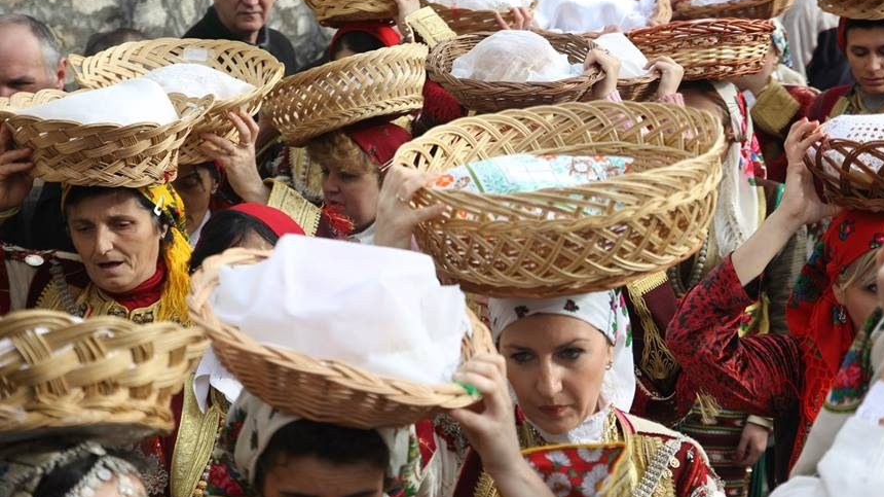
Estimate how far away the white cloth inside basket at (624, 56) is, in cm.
489.1
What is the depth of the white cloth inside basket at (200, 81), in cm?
459.8
